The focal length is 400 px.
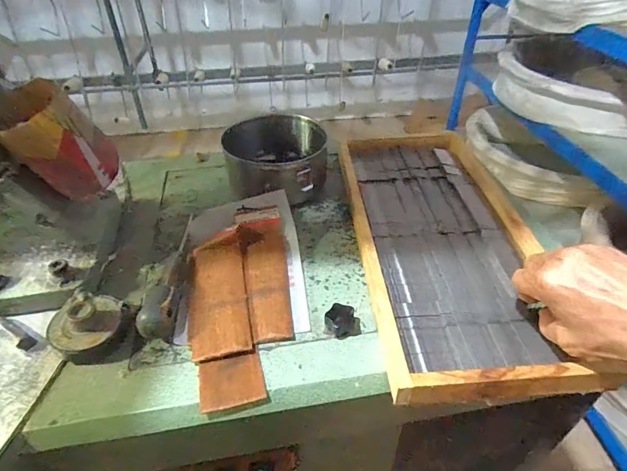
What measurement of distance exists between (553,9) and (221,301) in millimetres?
1624

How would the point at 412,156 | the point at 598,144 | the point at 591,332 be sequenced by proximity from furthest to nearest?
the point at 598,144, the point at 412,156, the point at 591,332

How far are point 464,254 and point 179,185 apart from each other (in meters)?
0.424

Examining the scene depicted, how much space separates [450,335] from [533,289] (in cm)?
8.7

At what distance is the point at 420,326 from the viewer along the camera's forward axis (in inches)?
15.43

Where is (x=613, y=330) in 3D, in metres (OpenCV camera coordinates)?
(0.216, 0.068, 0.291)

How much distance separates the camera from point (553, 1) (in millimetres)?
1410

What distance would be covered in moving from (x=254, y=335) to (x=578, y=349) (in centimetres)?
27.7

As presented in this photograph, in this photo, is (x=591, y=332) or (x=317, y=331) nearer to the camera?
(x=591, y=332)

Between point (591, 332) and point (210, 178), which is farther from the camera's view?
point (210, 178)

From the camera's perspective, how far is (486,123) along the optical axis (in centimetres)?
221.7

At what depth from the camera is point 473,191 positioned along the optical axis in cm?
56.5

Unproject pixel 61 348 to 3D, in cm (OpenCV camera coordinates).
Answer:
(-23.3, 10.4, 37.3)

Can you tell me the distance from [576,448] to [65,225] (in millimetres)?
1912

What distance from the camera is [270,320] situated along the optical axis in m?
0.406

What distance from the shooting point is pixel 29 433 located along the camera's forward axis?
331 millimetres

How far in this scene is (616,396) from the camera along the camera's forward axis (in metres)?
1.412

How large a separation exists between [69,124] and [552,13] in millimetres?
1653

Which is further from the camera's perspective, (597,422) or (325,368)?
(597,422)

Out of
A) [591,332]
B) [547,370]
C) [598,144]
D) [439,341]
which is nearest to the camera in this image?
[591,332]

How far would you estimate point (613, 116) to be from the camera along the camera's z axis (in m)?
1.423

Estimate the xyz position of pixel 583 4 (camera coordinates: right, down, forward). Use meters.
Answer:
(0.908, -0.778, 1.364)

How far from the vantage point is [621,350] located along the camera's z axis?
0.289m
